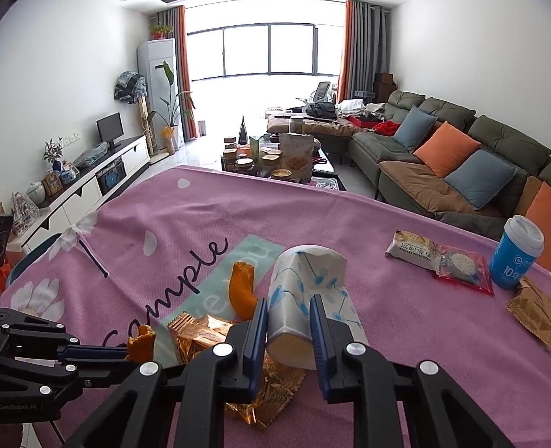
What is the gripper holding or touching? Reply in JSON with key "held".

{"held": "white object with blue markings"}

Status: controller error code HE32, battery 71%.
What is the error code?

The error code is HE32.

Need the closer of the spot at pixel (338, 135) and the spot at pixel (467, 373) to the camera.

The spot at pixel (467, 373).

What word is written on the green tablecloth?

The tablecloth is pink; it says "simple".

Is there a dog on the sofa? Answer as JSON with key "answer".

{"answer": "no"}

